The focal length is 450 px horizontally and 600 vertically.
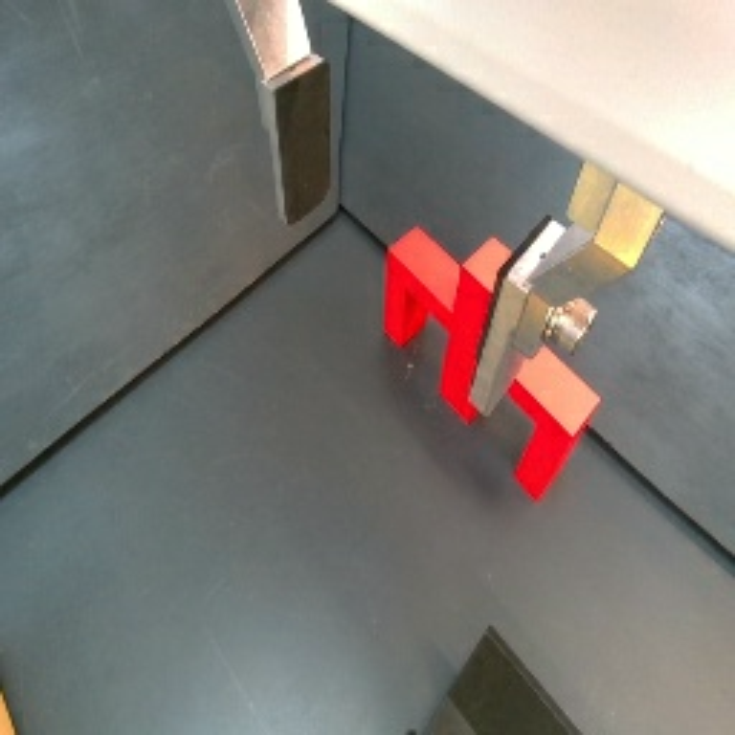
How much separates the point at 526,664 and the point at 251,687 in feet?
0.531

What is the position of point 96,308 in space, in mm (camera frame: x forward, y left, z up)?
(331, 195, 35)

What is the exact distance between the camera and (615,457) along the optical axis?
0.327 metres

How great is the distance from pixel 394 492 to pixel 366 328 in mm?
115

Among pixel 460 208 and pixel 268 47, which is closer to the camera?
pixel 268 47

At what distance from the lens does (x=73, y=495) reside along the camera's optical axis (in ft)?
1.022

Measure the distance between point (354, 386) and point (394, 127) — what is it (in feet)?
0.621

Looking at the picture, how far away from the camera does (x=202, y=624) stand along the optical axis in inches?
10.77

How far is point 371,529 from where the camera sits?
30.2 centimetres

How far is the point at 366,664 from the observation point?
264 millimetres

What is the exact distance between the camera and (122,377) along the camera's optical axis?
0.342 metres

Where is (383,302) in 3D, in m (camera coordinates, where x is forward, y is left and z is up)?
(0.396, -0.021, 0.045)

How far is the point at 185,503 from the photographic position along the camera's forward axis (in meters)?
0.309

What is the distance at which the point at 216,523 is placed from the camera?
30.3cm

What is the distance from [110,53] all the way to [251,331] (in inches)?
7.30

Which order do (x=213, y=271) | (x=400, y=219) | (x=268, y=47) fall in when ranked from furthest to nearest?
(x=400, y=219) > (x=213, y=271) > (x=268, y=47)

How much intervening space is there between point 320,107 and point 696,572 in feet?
1.047

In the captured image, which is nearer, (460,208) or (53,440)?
(53,440)

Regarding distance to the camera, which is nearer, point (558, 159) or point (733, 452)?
point (733, 452)

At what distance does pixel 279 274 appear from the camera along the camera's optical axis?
0.411 meters

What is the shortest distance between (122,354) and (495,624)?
300 mm

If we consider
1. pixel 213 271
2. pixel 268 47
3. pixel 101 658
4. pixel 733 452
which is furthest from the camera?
pixel 213 271

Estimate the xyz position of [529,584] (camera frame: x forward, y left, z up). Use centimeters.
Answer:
(28.6, -10.9, -10.2)
